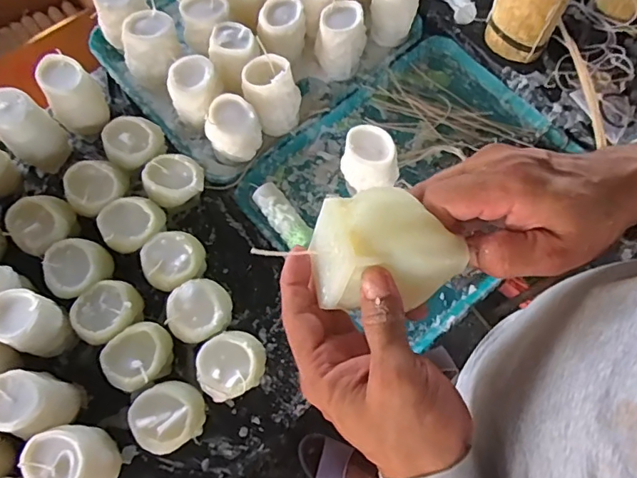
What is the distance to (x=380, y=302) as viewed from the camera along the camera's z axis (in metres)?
0.270

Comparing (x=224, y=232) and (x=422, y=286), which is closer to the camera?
(x=422, y=286)

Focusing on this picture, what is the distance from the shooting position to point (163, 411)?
1.753 feet

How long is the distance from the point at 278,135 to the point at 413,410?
54.4cm

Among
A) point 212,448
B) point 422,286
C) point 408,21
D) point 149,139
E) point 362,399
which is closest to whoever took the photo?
point 362,399

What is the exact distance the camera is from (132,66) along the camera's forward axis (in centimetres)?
70.9

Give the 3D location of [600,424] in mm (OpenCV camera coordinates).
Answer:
(133, 87, 232)

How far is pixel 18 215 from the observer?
614 millimetres

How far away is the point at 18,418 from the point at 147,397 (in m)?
0.123

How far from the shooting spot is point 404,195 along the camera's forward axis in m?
0.288

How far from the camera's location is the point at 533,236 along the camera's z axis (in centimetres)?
27.7

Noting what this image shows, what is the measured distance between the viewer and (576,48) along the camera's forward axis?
720 millimetres

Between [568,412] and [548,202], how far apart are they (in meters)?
0.108

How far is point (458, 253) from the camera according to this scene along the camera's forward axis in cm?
28.0

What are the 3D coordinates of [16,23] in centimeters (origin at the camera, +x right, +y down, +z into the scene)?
(-72.6, -51.7, 118.7)

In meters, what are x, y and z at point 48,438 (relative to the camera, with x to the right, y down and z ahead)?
(-0.266, 0.197, 0.487)

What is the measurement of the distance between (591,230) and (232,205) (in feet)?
1.661

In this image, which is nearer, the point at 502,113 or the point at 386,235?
the point at 386,235

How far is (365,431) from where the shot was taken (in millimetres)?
259

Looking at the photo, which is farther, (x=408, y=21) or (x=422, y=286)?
(x=408, y=21)

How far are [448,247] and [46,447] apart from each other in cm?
44.4

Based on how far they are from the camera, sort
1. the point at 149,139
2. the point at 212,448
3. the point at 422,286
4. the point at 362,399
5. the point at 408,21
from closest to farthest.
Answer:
the point at 362,399 → the point at 422,286 → the point at 212,448 → the point at 149,139 → the point at 408,21

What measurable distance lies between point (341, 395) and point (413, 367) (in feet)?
0.136
